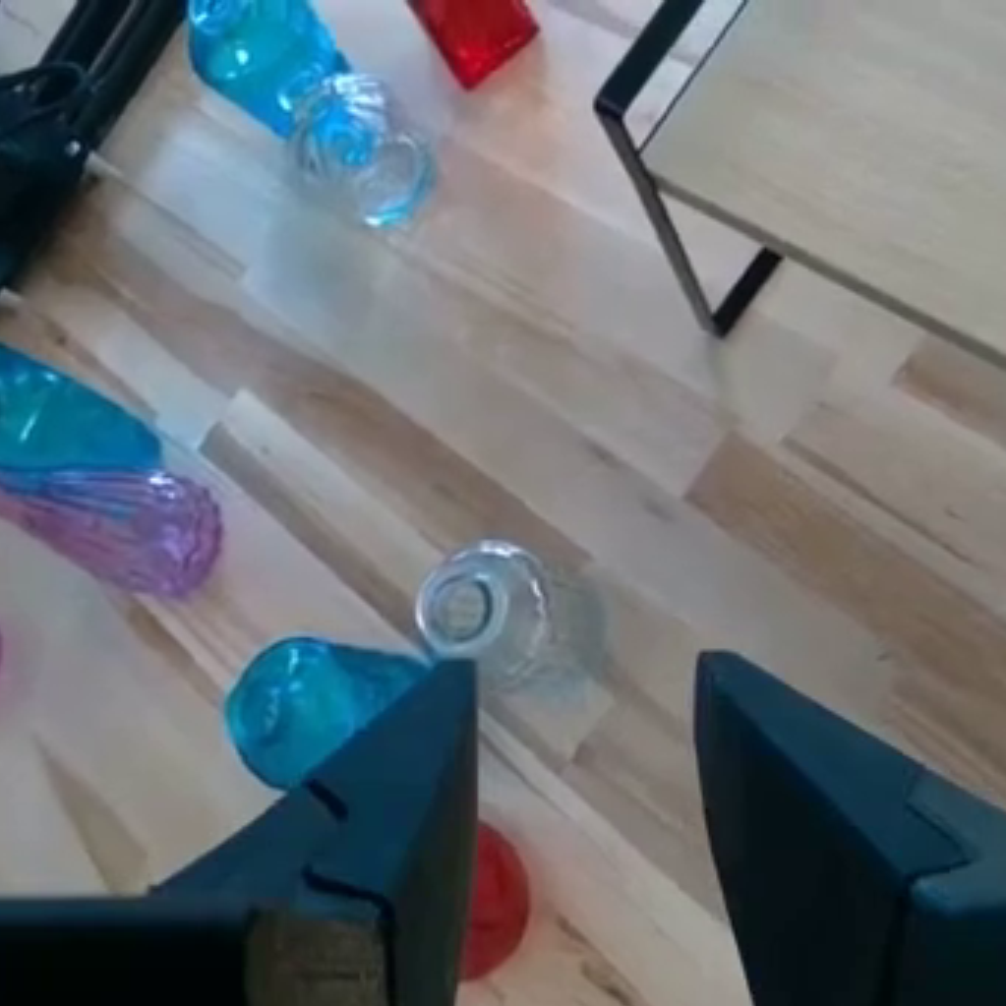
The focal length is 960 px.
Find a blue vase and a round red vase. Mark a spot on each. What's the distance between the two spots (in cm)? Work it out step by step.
Blue vase: pixel (317, 688), depth ≈ 38.2 cm
Round red vase: pixel (500, 883), depth ≈ 40.8 cm
Gap in the image plane ≈ 11.4 cm
Depth gap = 40.8 − 38.2 = 2.6 cm
Distance = √(gap in the image plane² + depth gap²) = √(11.4² + 2.6²) = 11.7 cm
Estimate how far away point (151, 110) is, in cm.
62.6
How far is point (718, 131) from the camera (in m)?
0.298
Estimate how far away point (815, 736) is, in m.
0.082
